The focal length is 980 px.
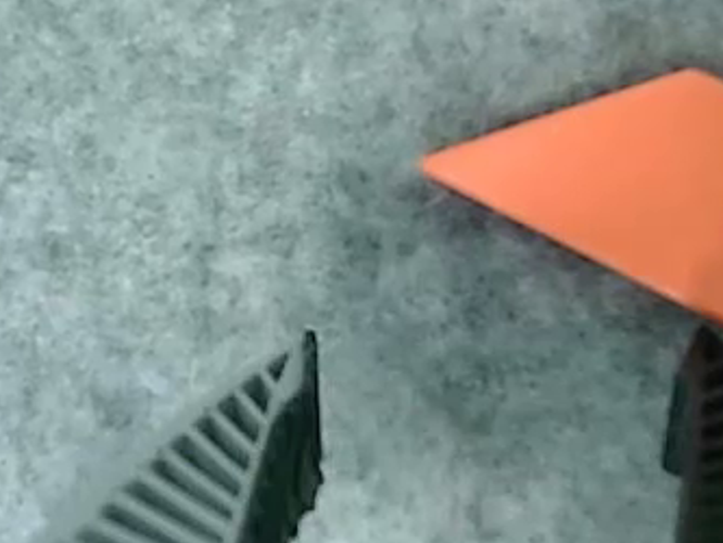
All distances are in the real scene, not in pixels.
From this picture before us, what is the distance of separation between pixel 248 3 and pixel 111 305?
45mm

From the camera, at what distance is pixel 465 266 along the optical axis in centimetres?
12.7

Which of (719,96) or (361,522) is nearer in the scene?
(719,96)

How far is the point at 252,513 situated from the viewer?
0.097 m

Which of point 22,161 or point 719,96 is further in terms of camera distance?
point 22,161

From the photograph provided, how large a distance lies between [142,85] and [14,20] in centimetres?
1.9

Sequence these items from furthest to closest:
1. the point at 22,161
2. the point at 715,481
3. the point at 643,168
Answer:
1. the point at 22,161
2. the point at 643,168
3. the point at 715,481

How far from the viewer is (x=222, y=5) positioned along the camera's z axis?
12.8 cm

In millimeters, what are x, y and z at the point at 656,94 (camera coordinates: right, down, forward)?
(35, -21, 114)

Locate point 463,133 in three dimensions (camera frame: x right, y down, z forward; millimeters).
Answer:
(13, -18, 125)

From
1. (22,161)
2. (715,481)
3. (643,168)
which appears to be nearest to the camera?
(715,481)

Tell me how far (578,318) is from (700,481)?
3.5 centimetres

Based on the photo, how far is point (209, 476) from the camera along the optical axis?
10.4cm

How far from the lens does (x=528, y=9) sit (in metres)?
0.121

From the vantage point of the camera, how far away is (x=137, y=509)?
97 mm

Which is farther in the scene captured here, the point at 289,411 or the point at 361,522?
the point at 361,522

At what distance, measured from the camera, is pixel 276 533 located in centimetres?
10.5

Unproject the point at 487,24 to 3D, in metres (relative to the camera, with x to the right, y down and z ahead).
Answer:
(0.016, -0.031, 0.122)

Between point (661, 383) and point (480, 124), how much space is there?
41 mm

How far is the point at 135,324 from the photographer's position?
13.7 centimetres

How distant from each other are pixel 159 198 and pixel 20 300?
0.082 feet

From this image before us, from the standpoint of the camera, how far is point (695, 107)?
0.372 feet

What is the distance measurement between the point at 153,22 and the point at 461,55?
4.1 centimetres
